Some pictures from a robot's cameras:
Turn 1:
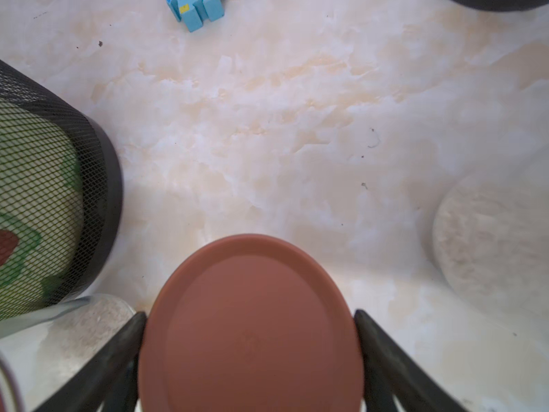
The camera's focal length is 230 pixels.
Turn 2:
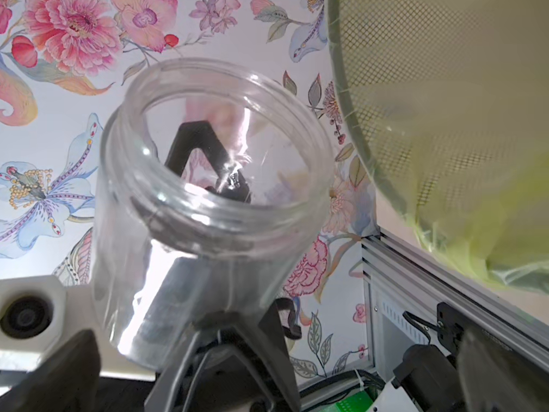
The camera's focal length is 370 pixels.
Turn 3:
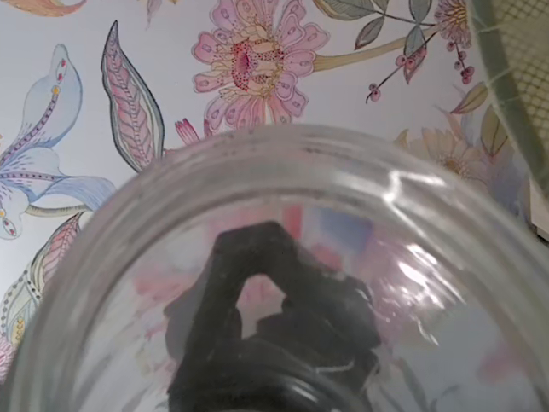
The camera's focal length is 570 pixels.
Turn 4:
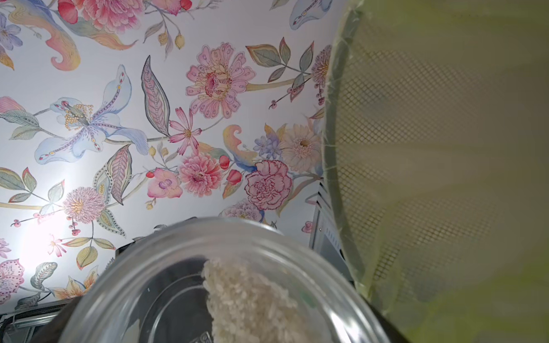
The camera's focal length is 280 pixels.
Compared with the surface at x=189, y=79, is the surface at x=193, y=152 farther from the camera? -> Yep.
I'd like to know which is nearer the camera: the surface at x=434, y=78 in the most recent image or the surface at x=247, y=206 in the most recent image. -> The nearer one is the surface at x=434, y=78 in the most recent image.
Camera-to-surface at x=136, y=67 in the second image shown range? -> The camera is 56 cm from the surface at x=136, y=67 in the second image shown.
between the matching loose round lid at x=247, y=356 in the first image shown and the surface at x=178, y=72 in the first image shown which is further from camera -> The surface at x=178, y=72 in the first image shown is farther.
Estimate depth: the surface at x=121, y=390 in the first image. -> Roughly 8 cm from the viewpoint.
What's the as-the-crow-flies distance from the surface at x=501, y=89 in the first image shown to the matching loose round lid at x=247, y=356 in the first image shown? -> My estimate is 22 cm.
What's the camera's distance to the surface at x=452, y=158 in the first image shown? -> The depth is 17 cm.
